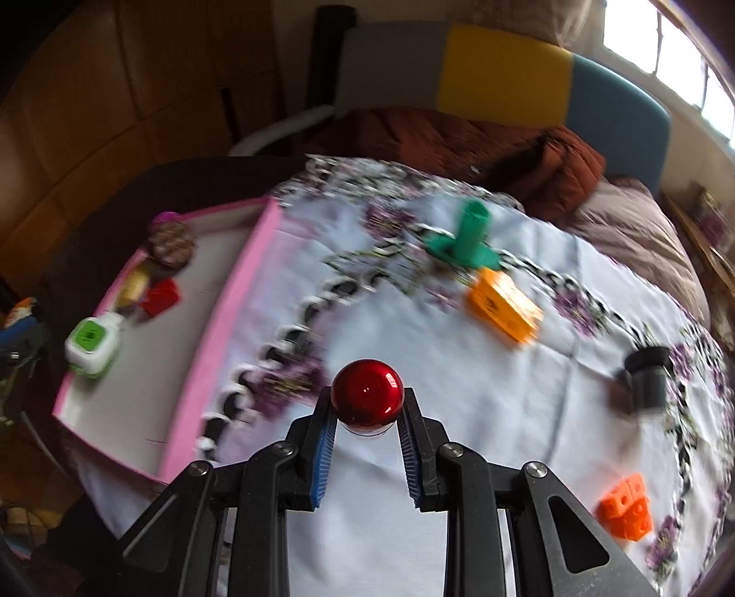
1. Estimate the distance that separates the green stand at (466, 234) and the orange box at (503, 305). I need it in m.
0.071 m
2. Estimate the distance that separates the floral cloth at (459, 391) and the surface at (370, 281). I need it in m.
0.120 m
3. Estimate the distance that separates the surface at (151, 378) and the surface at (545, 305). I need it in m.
0.369 m
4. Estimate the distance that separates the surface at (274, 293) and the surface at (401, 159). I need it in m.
0.422 m
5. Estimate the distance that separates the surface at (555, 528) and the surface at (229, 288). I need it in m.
0.232 m
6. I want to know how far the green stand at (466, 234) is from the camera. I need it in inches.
9.1 in
